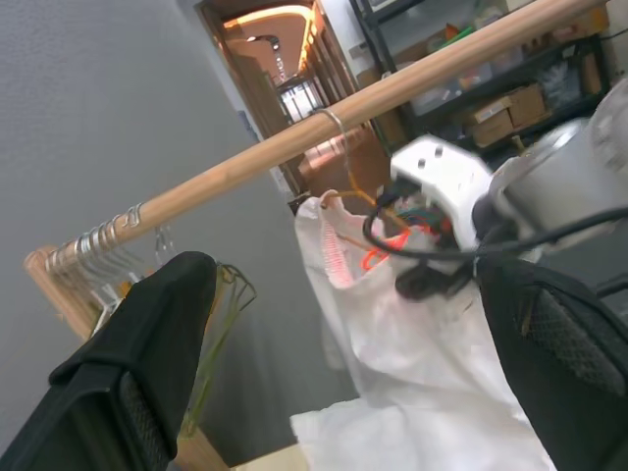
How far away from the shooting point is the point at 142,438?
64mm

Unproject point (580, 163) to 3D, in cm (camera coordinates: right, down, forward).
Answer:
(14.4, -4.0, 20.5)

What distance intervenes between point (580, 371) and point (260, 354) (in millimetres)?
662

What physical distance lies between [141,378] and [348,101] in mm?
243

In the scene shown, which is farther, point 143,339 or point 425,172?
point 425,172

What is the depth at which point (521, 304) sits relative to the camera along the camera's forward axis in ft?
0.256

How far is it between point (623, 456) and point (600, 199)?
0.604 feet

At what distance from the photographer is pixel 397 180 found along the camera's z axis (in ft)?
0.883

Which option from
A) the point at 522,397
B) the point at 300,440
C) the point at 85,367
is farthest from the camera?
the point at 300,440

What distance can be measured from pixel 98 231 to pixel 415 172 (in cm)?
28.1

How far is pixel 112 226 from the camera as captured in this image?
34.3cm

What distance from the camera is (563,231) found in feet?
0.682

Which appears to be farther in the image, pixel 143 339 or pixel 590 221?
pixel 590 221

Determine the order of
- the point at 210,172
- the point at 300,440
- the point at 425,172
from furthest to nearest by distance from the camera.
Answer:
the point at 300,440 > the point at 210,172 > the point at 425,172

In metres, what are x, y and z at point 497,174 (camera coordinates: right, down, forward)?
(0.116, -0.040, 0.241)

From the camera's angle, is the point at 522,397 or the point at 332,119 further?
the point at 332,119

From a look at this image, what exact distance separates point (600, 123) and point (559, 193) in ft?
0.132

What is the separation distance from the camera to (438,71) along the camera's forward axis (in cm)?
25.5

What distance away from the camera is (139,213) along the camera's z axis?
0.329 m

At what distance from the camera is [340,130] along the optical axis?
274mm

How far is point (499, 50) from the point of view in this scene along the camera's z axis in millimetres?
247

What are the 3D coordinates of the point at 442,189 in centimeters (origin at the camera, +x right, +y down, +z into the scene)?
(8.3, -3.1, 24.9)

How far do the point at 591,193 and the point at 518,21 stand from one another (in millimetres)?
121
